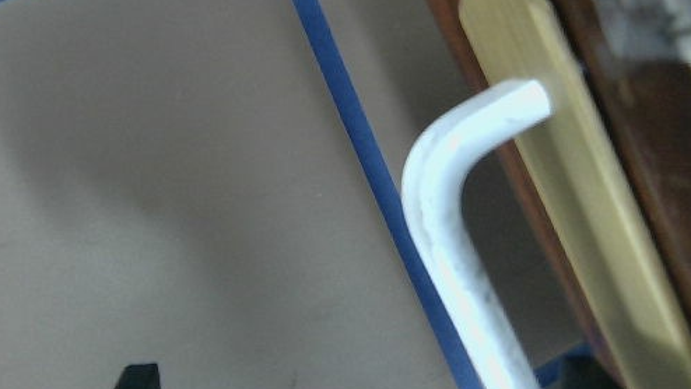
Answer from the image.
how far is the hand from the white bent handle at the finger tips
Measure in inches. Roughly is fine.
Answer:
Distance is 3 in.
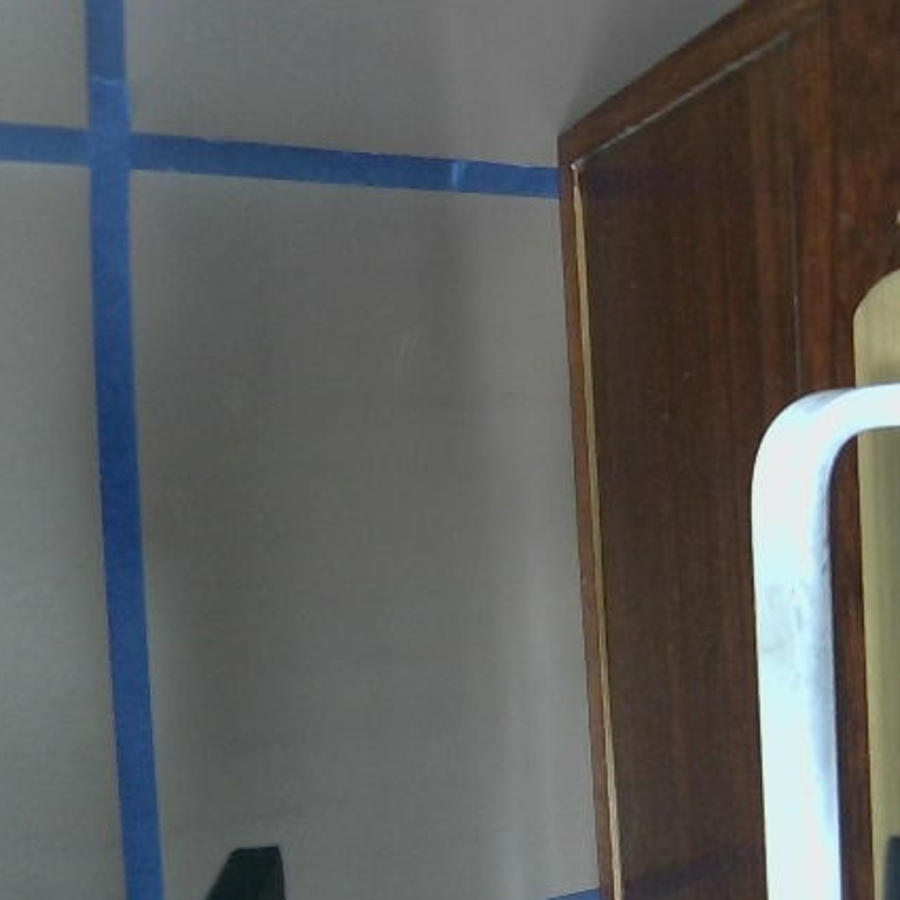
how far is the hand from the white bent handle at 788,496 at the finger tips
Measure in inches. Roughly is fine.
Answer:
Distance is 3 in.
